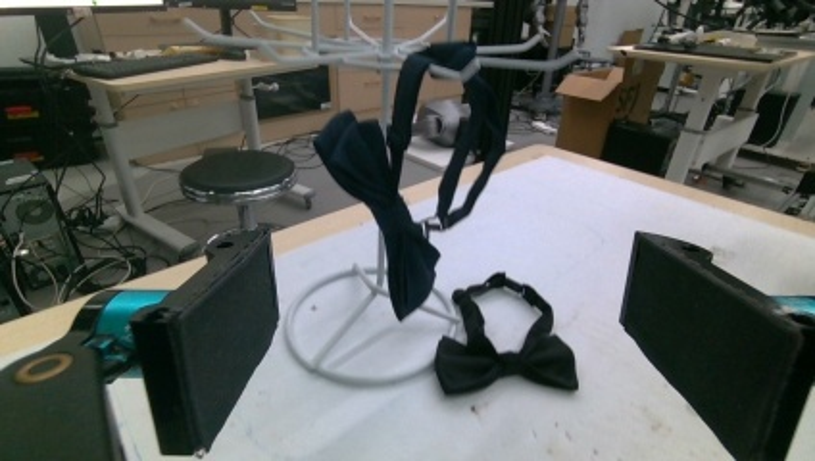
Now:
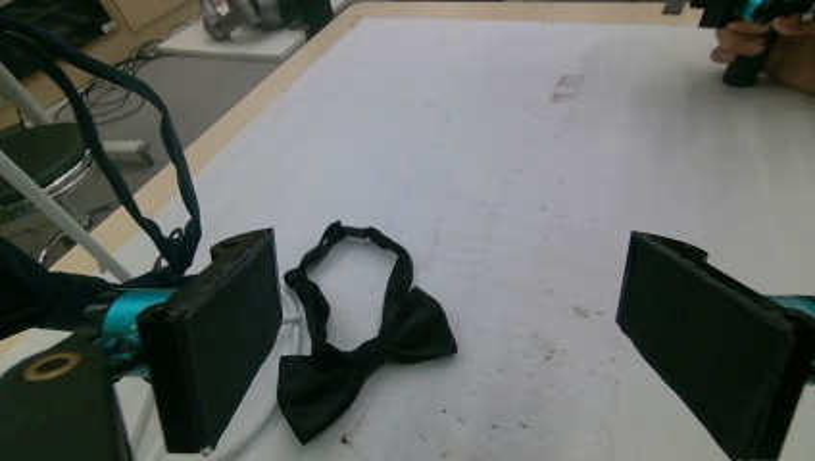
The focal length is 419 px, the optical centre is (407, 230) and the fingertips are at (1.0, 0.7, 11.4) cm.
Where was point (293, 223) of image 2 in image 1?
[464, 263]
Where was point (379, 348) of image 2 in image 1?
[519, 359]
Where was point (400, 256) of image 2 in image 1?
[544, 313]
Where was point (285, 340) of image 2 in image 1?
[442, 330]
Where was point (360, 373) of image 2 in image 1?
[499, 369]
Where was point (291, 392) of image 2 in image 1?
[445, 360]
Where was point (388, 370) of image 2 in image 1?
[518, 380]
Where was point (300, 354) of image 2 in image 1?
[455, 340]
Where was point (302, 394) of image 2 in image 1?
[453, 364]
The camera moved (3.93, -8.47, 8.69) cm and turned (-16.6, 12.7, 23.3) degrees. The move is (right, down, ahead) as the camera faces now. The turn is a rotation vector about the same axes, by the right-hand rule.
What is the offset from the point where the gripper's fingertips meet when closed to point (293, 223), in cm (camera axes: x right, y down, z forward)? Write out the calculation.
In image 1: (464, 263)
Lens distortion: small
Corrected for the turn = (464, 263) rotated by (16.6, -12.7, -23.3) degrees = (356, 136)
Shift in y = 136 − 223 = -87 px
Pixels from centre = 136 − 230 = -94 px
Depth = (focal length × move down − pixels from centre × move ahead) / shift = (419 × (-8.47) − (-94) × 8.69) / (-87) = (-3548.93 − (-816.86)) / (-87) = -2732.07 / (-87) = 31.4 cm
Right of the camera = (x − centre x) × depth / focal length = (293 − 407) × 31.4 / 419 = -8.5 cm
Down from the camera = (y − centre y) × depth / focal length = (223 − 230) × 31.4 / 419 = -0.5 cm
Offset = (right, down, depth) − fingertips = (-8.5, -0.5, 31.4) − (1.0, 0.7, 11.4) = (-9.5, -1.2, 20.0) cm
Between the fingers? no
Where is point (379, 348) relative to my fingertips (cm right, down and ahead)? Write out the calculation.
In image 1: (519, 359)
Lens distortion: small
Corrected for the turn = (519, 359) rotated by (16.6, -12.7, -23.3) degrees = (438, 202)
Shift in y = 202 − 348 = -146 px
Pixels from centre = 202 − 230 = -28 px
Depth = (focal length × move down − pixels from centre × move ahead) / shift = (419 × (-8.47) − (-28) × 8.69) / (-146) = (-3548.93 − (-243.32)) / (-146) = -3305.61 / (-146) = 22.6 cm
Right of the camera = (x − centre x) × depth / focal length = (379 − 407) × 22.6 / 419 = -1.5 cm
Down from the camera = (y − centre y) × depth / focal length = (348 − 230) × 22.6 / 419 = 6.4 cm
Offset = (right, down, depth) − fingertips = (-1.5, 6.4, 22.6) − (1.0, 0.7, 11.4) = (-2.5, 5.7, 11.2) cm
Between the fingers? no
